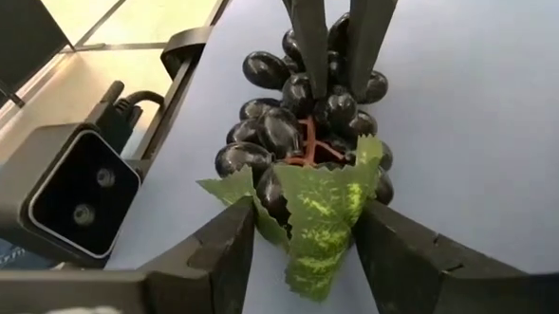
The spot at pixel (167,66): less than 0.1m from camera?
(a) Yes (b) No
b
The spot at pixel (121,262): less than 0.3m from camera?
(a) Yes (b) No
a
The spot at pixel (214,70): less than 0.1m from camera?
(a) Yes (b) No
b
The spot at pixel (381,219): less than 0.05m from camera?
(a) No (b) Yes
a
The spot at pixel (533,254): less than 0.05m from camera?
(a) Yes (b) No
b
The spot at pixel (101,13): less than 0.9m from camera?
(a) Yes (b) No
b
